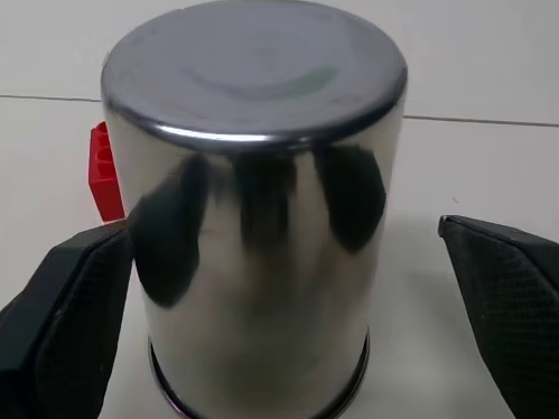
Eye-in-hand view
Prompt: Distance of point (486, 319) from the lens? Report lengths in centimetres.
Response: Approximately 8.6 cm

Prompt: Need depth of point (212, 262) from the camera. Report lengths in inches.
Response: Approximately 2.9 in

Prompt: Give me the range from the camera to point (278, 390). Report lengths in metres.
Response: Approximately 0.095 m

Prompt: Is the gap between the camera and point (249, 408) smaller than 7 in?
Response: Yes

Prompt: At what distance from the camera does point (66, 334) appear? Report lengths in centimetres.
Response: Approximately 6.1 cm

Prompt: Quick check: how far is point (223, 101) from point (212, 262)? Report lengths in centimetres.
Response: Approximately 2.7 cm

